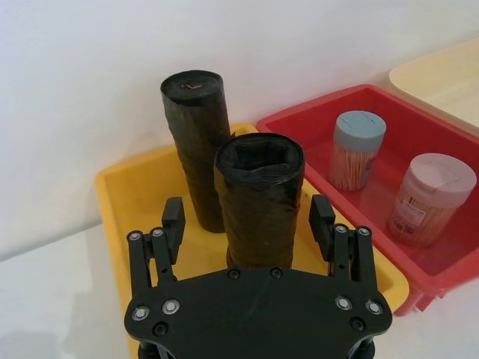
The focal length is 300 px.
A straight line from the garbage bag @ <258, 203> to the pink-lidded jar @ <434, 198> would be 7.1 inches long.
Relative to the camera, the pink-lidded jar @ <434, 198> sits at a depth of 9.6 inches.
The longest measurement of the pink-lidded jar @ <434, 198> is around 3.6 inches.
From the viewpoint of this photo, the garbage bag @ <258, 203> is 5.9 inches away.
